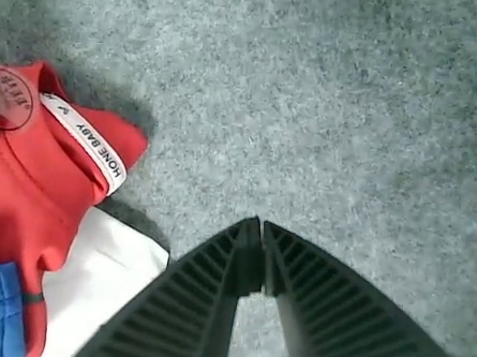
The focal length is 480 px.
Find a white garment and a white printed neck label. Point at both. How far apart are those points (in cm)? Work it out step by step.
White garment: at (99, 286), depth: about 21.7 cm
White printed neck label: at (82, 143), depth: about 19.5 cm
Offset across the image: about 6.4 cm
Depth offset = 21.7 - 19.5 = 2.2 cm
Straight-line distance = sqrt(offset across the image^2 + depth offset^2) = sqrt(6.4^2 + 2.2^2) = 6.8 cm
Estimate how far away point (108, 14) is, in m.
0.220
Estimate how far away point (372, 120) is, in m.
0.222
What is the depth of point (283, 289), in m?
0.105
